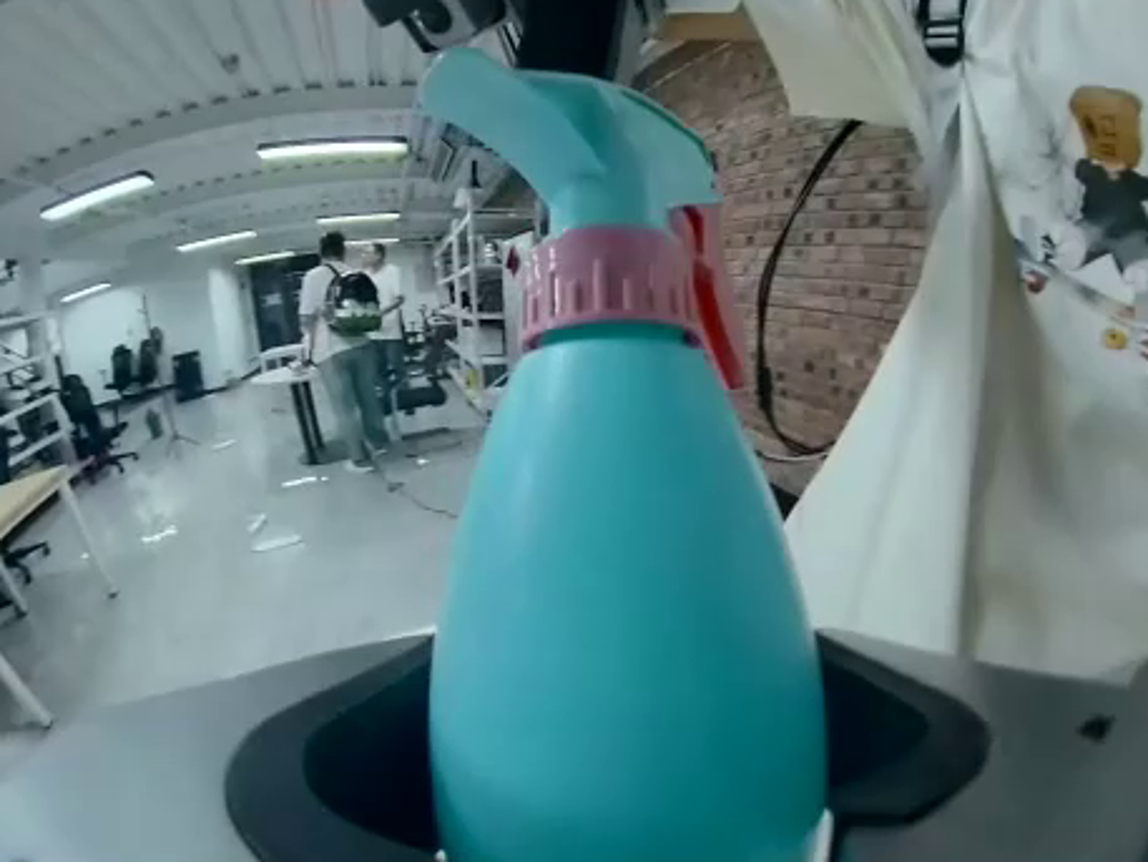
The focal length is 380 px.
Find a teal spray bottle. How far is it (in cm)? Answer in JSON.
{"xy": [626, 707], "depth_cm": 5.4}
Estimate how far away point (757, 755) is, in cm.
5.5
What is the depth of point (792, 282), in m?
1.359
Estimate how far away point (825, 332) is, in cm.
129.8
